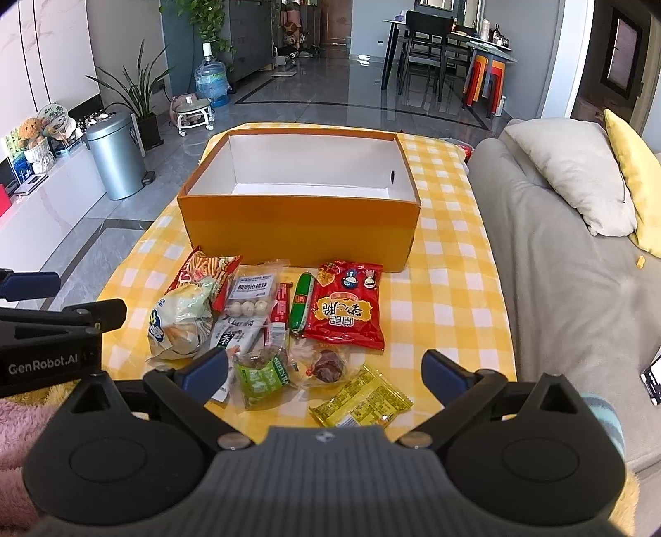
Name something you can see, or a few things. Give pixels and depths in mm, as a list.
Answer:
- yellow packet (362,403): 291 mm
- empty orange box (298,231): 375 mm
- green sausage (300,302): 361 mm
- green packet (262,374): 272 mm
- grey sofa (570,289): 442 mm
- blue label (156,326): 280 mm

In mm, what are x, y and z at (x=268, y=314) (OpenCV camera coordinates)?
(-67, 40, 350)

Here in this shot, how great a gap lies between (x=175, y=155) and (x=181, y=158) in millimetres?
70

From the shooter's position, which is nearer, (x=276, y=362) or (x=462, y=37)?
(x=276, y=362)

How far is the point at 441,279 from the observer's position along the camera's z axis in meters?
0.412

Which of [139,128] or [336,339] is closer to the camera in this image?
[336,339]

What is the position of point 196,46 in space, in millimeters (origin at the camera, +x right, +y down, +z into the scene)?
(-1136, -2022, 1958)

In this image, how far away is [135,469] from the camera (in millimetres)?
41

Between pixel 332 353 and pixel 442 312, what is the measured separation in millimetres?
159

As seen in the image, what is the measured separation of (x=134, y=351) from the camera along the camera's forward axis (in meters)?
0.325

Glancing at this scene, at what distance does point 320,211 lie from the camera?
1.150 feet

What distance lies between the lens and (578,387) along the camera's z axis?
34.2 cm

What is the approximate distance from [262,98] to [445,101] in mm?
1715

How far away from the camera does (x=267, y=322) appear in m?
0.347

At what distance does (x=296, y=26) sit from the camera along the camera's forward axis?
3.664m

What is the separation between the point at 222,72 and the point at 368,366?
257.4 centimetres

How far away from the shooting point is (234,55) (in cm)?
219.9

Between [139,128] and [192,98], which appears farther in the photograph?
[192,98]
